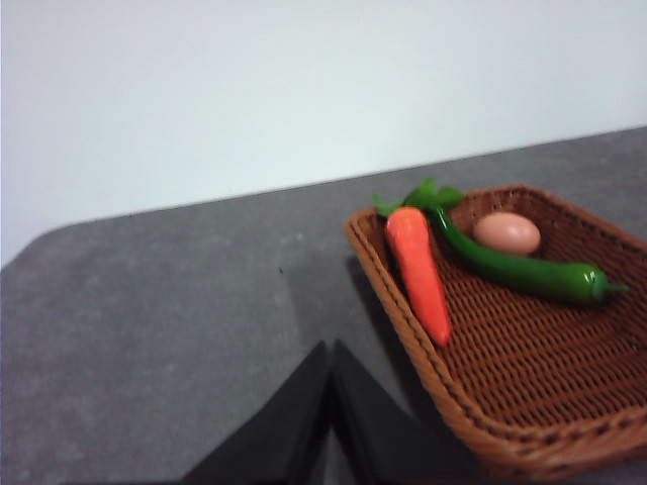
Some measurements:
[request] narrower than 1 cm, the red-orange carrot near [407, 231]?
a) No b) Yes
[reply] a)
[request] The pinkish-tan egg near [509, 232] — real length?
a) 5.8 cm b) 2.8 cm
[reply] a)
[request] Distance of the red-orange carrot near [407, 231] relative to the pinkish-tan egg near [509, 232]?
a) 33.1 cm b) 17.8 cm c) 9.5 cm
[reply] c)
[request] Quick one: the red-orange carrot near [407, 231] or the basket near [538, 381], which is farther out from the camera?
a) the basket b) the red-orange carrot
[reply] b)
